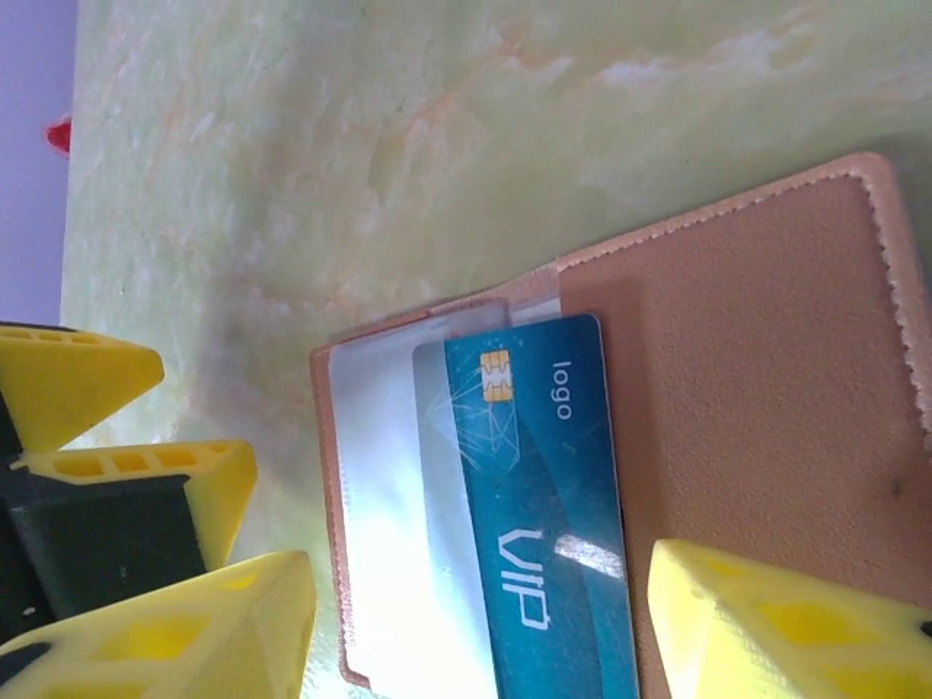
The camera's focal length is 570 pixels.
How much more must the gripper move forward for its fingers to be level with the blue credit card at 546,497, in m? I'd say 0.031 m.
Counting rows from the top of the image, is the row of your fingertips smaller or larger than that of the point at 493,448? The row number is larger for the fingertips.
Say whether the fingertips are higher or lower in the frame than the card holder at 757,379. In the frame, the fingertips appear lower than the card holder at 757,379.
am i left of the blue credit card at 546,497 yes
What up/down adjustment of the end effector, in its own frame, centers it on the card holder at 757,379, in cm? Go 2.6 cm up.
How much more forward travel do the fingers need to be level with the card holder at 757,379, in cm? 1.9 cm in the pointing direction.
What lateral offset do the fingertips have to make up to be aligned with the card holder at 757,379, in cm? Just about 4.9 cm to the right.
